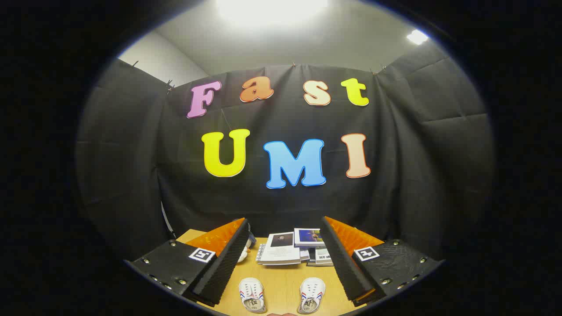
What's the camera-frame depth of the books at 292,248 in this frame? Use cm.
I'd say 52.8 centimetres.
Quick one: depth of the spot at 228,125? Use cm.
Approximately 86.5 centimetres.
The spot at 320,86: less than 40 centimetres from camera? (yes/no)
No.
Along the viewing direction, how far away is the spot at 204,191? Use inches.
That's 33.3 inches.
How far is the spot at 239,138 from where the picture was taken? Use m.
I'd estimate 0.852 metres.
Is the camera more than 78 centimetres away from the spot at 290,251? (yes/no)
No.
